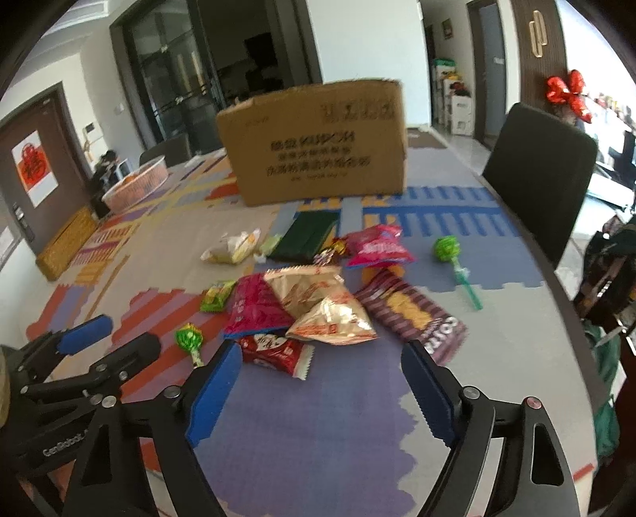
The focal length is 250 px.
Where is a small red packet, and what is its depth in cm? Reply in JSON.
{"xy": [274, 352], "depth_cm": 16.0}
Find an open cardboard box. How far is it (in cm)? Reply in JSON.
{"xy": [318, 139], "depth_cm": 26.0}
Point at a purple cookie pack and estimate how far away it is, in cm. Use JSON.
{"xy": [413, 318], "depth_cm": 17.2}
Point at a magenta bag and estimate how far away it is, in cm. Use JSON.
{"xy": [254, 308], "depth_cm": 18.8}
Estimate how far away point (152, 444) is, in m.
0.126
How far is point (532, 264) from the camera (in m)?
0.188
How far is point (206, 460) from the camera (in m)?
0.121
